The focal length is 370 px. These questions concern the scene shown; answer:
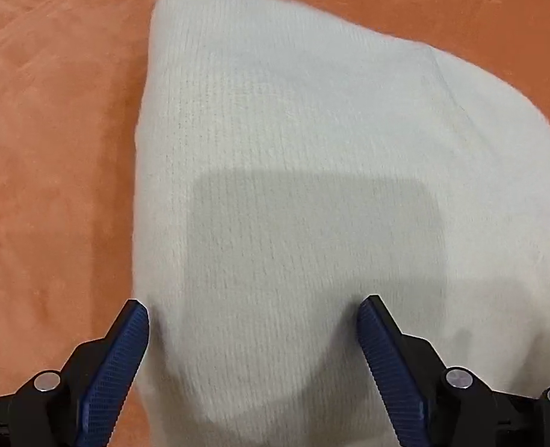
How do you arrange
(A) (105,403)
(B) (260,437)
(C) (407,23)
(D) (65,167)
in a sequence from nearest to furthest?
(A) (105,403)
(B) (260,437)
(D) (65,167)
(C) (407,23)

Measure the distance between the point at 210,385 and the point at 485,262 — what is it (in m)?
0.130

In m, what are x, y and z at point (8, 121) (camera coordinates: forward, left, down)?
(0.220, 0.200, -0.076)

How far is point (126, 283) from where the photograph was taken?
186 millimetres

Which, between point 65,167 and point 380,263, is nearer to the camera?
point 380,263

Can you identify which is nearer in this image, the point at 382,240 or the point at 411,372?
the point at 411,372

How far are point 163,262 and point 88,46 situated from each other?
23.9cm

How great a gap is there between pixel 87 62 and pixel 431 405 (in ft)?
1.008

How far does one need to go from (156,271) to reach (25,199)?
13.9 centimetres

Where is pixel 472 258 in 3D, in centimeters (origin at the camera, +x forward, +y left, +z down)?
(15.2, -9.0, 1.6)

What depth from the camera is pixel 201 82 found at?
149 mm

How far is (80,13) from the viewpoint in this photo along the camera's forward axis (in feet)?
0.910

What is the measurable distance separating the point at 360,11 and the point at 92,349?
1.139ft

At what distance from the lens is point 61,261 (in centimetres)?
18.6

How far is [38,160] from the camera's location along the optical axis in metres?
0.210

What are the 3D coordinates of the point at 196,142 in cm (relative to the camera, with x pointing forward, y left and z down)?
(13.9, 3.0, -3.1)

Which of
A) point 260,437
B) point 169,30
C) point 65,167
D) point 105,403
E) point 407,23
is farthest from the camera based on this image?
point 407,23

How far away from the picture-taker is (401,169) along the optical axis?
0.510 feet

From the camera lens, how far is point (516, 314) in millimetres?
151

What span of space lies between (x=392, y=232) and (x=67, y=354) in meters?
0.170

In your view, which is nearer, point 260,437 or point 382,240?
point 260,437

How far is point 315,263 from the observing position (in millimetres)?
132

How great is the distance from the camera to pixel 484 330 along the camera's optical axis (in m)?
0.146
